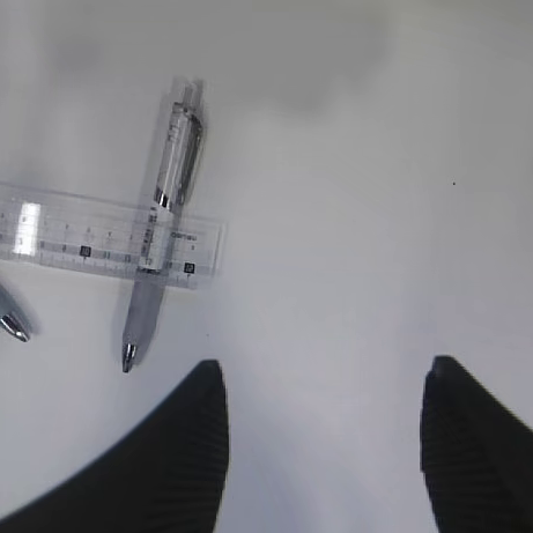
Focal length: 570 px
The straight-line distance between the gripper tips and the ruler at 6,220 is 22.5 cm.
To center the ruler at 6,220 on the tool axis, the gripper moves 15.1 cm left and 2.6 cm down.
